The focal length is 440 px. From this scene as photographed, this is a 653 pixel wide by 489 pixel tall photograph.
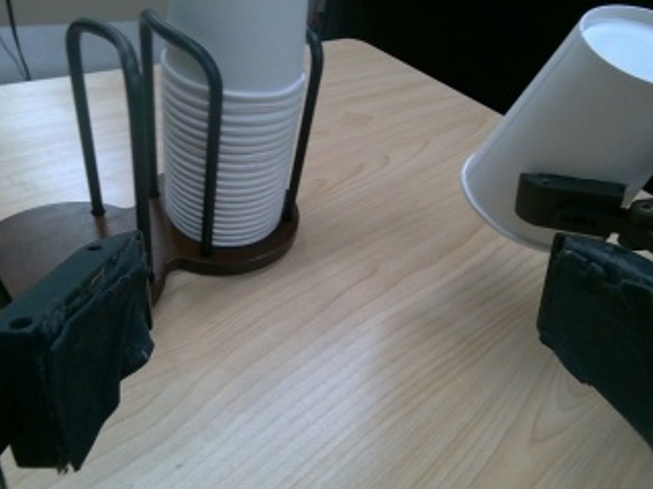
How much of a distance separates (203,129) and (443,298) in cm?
18.2

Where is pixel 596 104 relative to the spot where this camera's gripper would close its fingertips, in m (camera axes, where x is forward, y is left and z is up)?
(0.065, -0.101, 0.056)

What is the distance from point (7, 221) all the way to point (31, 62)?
149.0cm

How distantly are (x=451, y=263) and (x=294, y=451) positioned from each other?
0.579ft

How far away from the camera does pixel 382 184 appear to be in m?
0.376

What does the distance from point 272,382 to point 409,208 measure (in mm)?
192

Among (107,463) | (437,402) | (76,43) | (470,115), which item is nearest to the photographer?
(107,463)

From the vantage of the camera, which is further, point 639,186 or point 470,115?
point 470,115

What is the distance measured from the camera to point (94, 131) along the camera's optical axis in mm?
351

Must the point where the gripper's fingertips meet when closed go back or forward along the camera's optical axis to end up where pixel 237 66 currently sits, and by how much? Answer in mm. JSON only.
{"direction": "forward", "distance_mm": 86}

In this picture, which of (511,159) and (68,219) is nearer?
(511,159)

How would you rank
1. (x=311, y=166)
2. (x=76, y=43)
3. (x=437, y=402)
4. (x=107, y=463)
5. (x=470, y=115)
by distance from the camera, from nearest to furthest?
(x=107, y=463), (x=76, y=43), (x=437, y=402), (x=311, y=166), (x=470, y=115)

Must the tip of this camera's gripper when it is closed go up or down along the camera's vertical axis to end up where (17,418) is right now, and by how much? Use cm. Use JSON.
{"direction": "down", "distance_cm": 2.4}

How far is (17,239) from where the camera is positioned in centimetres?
23.8

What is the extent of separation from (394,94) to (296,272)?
1.078 feet

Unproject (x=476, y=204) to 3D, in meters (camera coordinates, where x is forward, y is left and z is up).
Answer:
(0.236, -0.078, 0.021)

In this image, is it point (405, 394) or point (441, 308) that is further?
point (441, 308)

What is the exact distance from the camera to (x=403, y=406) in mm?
228

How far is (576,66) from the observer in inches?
7.01

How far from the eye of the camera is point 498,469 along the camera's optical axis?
21.4cm

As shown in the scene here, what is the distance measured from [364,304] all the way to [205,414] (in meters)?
0.115

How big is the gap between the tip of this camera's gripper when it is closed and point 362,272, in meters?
0.184

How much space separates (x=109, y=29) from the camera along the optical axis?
0.595 ft

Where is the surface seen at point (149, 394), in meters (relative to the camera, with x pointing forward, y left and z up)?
(0.204, 0.084, -0.071)

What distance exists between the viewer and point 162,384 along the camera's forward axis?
0.209 m

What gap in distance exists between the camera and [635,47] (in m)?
0.181

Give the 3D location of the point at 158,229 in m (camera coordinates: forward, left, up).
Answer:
(0.269, 0.105, 0.009)
